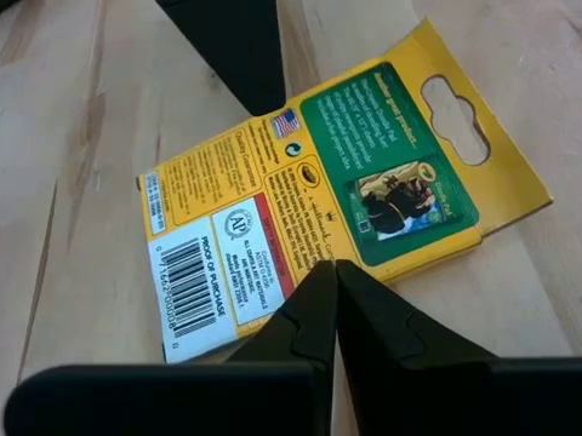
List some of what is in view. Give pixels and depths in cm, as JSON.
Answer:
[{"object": "green label", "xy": [361, 151], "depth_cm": 11.9}]

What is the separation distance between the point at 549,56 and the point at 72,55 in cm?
23.2

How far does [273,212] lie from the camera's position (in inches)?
4.76

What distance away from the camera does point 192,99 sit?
172 mm

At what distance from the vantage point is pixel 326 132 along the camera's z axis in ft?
0.413

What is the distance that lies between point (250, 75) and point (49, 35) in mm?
204

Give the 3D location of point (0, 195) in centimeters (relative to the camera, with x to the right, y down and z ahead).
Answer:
(-13.8, -1.1, 19.1)

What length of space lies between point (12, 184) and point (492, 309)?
0.210 meters

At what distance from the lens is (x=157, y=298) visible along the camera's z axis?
5.32 inches

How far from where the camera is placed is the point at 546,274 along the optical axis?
3.84 inches

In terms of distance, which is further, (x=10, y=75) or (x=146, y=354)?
(x=10, y=75)

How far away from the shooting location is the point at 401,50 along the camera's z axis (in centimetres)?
12.6

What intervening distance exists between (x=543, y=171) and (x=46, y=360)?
0.173 meters

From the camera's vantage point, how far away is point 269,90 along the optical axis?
11.1cm

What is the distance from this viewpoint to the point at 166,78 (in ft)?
0.606

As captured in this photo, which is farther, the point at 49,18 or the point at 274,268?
the point at 49,18

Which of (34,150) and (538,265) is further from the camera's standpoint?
(34,150)

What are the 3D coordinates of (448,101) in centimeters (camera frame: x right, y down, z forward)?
(4.7, -3.5, 11.6)
